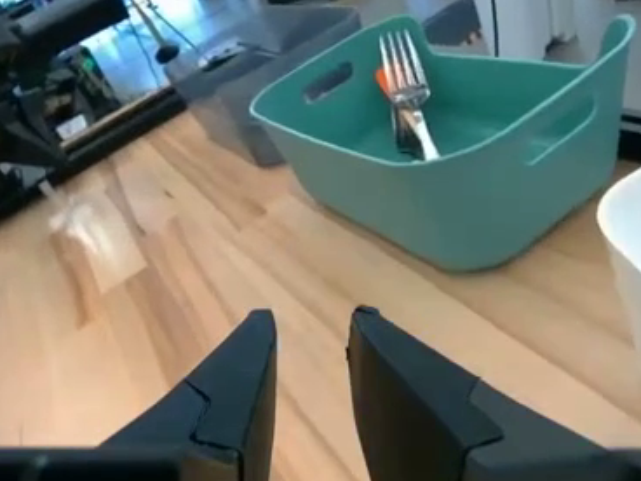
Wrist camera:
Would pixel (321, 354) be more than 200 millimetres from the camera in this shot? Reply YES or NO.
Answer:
YES
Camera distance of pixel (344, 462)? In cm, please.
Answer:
23.6 centimetres
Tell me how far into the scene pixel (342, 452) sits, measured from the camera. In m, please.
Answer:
0.240 metres
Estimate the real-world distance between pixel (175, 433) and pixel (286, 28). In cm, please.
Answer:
58.9 centimetres
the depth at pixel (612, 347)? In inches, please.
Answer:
9.4 inches
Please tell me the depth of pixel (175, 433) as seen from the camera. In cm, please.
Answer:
6.0 centimetres
